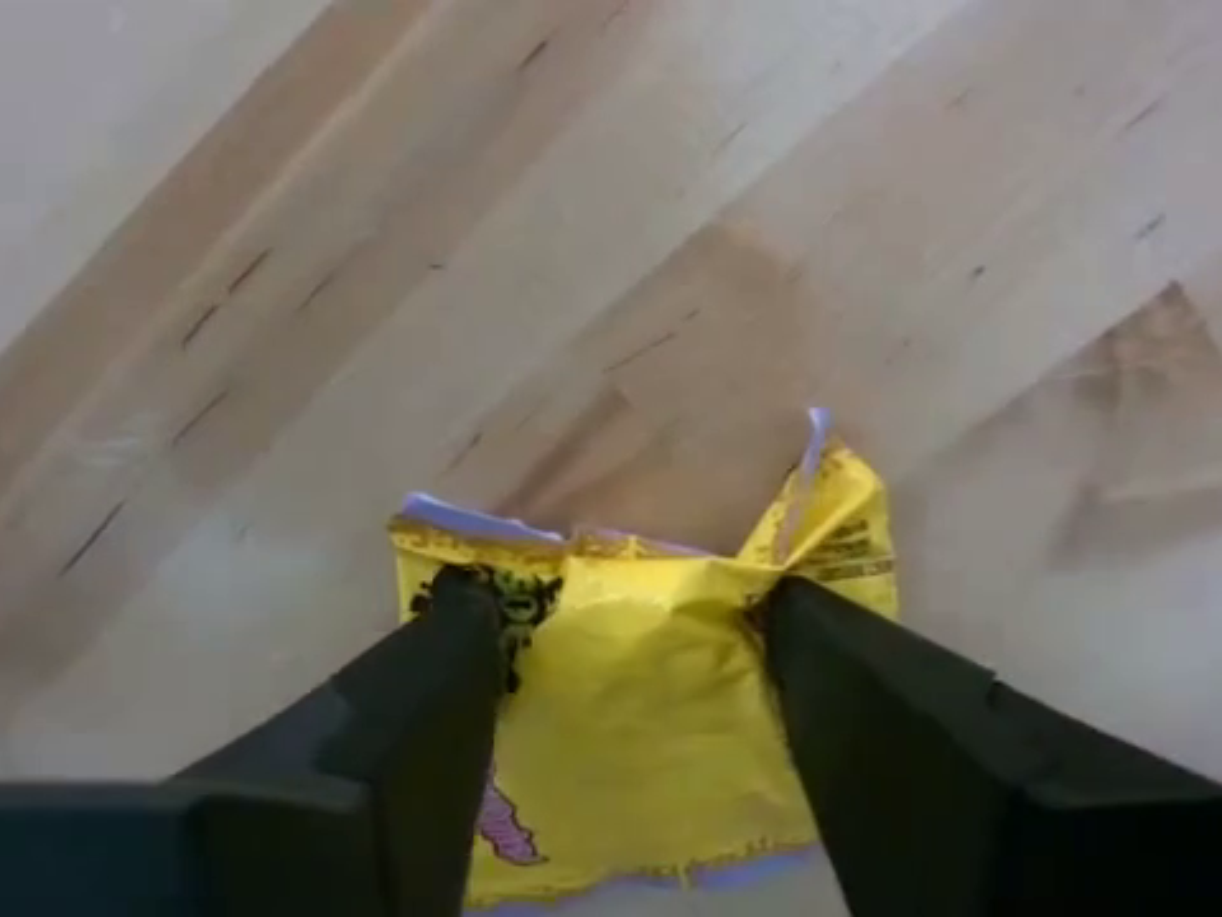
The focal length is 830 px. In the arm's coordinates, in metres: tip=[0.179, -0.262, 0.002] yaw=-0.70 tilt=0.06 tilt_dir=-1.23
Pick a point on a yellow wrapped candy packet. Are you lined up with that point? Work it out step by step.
Yellow wrapped candy packet: at (632, 678)
Where the gripper would land: (638, 610)
Error right in the image: about -0.002 m
Error up in the image: about -0.004 m
Image right, in the arm's axes = (cos(yaw), sin(yaw)) = (cos(-0.70), sin(-0.70)) = (0.765, -0.644)
Image up, in the arm's axes = (-sin(yaw), cos(yaw)) = (0.644, 0.765)
Move = error right * image right + error up * image up = -0.002 * (0.765, -0.644) + (-0.004) * (0.644, 0.765) = (-0.004, -0.002) m
Target = tip + move = (0.179, -0.262) + (-0.004, -0.002) = (0.175, -0.264) m
Length of the move = sqrt((-0.004)^2 + (-0.002)^2) = 0.004 m
Lined up (within 0.02 m)? 0.004 < 0.02, so yes
